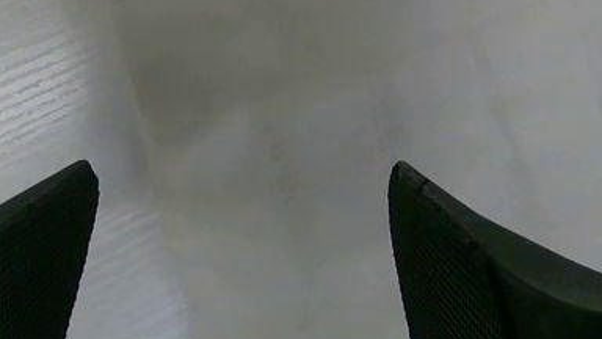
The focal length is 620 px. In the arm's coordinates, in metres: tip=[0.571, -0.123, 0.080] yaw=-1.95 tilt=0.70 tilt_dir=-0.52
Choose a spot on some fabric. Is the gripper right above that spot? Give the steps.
Fabric: at (533, 29)
Spot straight below the gripper: (225, 120)
Error right in the image ≈ 0.104 m
Error up in the image ≈ 0.030 m
Image right, in the arm's axes = (cos(yaw), sin(yaw)) = (cos(-1.95), sin(-1.95)) = (-0.370, -0.929)
Image up, in the arm's axes = (-sin(yaw), cos(yaw)) = (0.929, -0.370)
Move = error right × image right + error up × image up = 0.104 × (-0.370, -0.929) + 0.030 × (0.929, -0.370) = (-0.011, -0.108) m
New position = tip + move = (0.571, -0.123) + (-0.011, -0.108) = (0.560, -0.231) m
Distance to move = √((-0.011)² + (-0.108)²) = 0.109 m
Lined up (within 0.02 m)? 0.109 ≥ 0.02, so no
